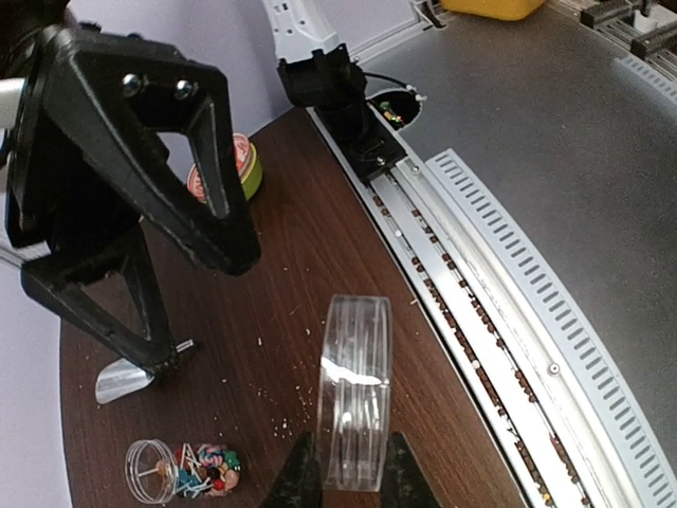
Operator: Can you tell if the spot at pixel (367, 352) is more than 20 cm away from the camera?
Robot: no
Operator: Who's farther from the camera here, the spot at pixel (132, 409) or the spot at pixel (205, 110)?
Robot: spot at pixel (132, 409)
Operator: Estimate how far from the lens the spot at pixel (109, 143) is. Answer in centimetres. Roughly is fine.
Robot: 7
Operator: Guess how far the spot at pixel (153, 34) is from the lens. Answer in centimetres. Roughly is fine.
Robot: 43
